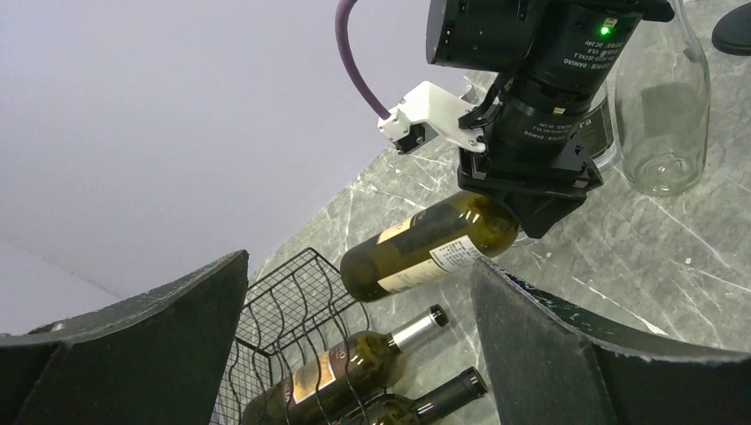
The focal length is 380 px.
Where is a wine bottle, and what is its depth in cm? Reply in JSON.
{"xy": [465, 229], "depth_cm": 36.0}
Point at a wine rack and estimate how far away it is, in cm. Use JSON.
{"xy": [301, 313], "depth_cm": 66.6}
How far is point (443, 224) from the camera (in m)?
0.37
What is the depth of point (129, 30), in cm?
56.1
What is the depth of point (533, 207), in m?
0.33
